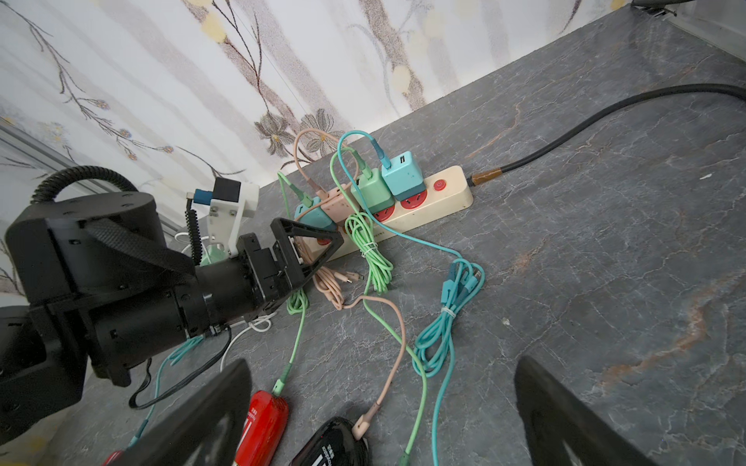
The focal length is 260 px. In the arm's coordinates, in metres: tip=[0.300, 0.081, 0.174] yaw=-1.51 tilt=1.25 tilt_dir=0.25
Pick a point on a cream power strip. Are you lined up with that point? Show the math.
Cream power strip: pixel (447, 195)
Where the gripper would land if lowered vertically: (485, 432)
Gap right in the image ≈ 0.019 m (measured parallel to the ground, though from here the point appears left of the landing spot)
Gap up in the image ≈ 0.207 m
Image right, in the arm's axes = (cos(yaw), sin(yaw)) = (cos(-1.51), sin(-1.51)) = (0.061, -0.998)
Image up, in the arm's axes = (-sin(yaw), cos(yaw)) = (0.998, 0.061)
Move = gap right × image right + gap up × image up = 0.019 × (0.061, -0.998) + 0.207 × (0.998, 0.061) = (0.208, -0.006) m
Goal = tip + move = (0.300, 0.081) + (0.208, -0.006) = (0.508, 0.075) m
Length of the move = √(0.208² + (-0.006)²) = 0.208 m
Lined up (within 0.02 m)? 0.208 ≥ 0.02, so no
